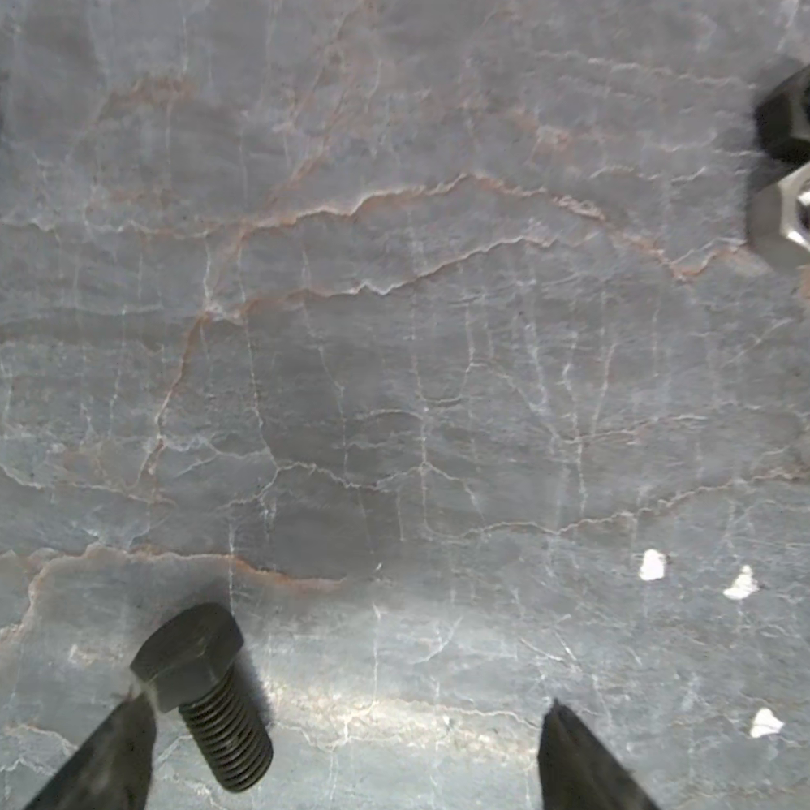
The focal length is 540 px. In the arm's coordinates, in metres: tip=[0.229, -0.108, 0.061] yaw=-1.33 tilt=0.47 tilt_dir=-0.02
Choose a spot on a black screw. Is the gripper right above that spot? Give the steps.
Black screw: at (202, 693)
Where the gripper would land: (313, 613)
Error right in the image ≈ -0.028 m
Error up in the image ≈ -0.009 m
Image right, in the arm's axes = (cos(yaw), sin(yaw)) = (cos(-1.33), sin(-1.33)) = (0.238, -0.971)
Image up, in the arm's axes = (-sin(yaw), cos(yaw)) = (0.971, 0.238)
Move = error right × image right + error up × image up = -0.028 × (0.238, -0.971) + (-0.009) × (0.971, 0.238) = (-0.015, 0.025) m
Goal = tip + move = (0.229, -0.108) + (-0.015, 0.025) = (0.214, -0.083) m
Length of the move = √((-0.015)² + 0.025²) = 0.029 m
Lined up (within 0.02 m)? 0.029 ≥ 0.02, so no
